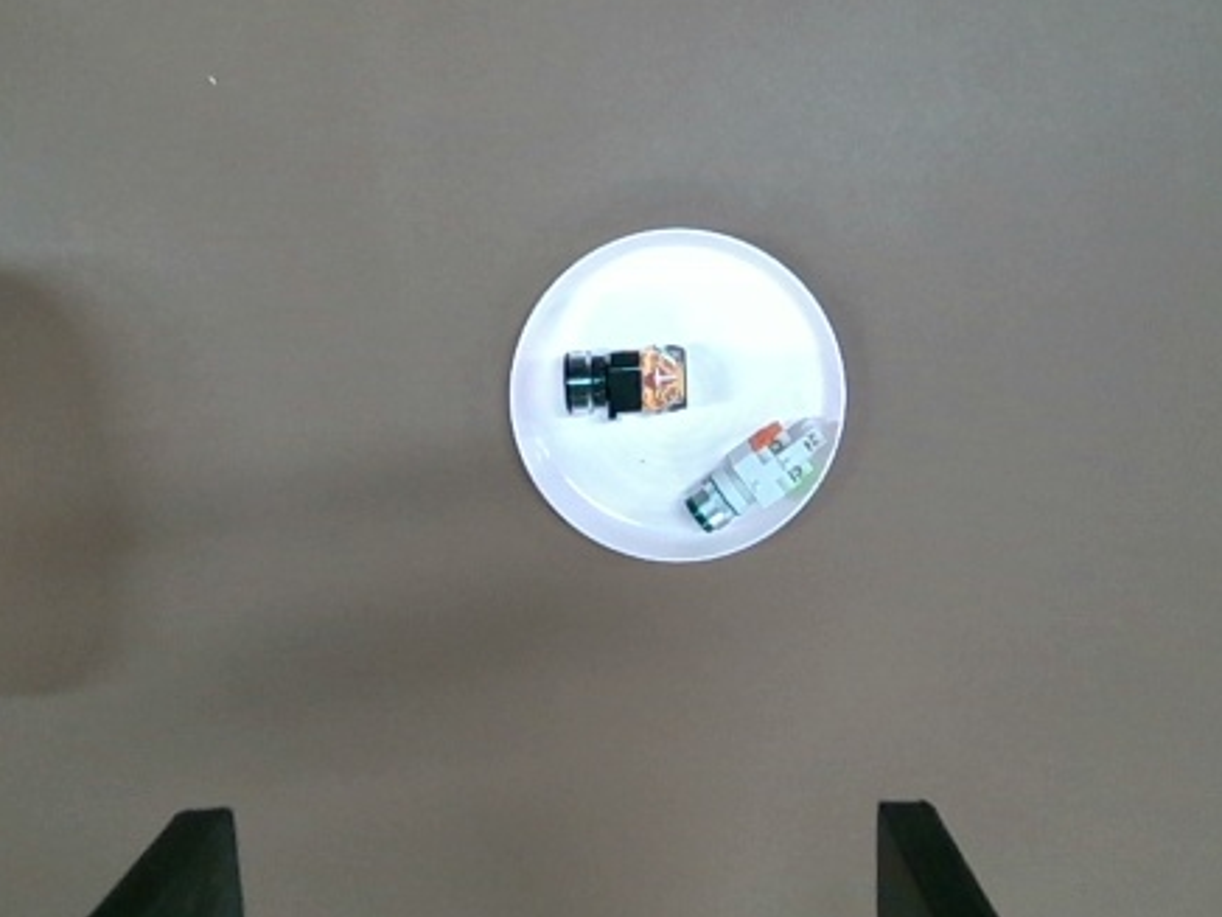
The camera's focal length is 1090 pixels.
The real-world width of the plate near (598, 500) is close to 18.7 centimetres.
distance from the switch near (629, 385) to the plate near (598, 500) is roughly 7.1 centimetres
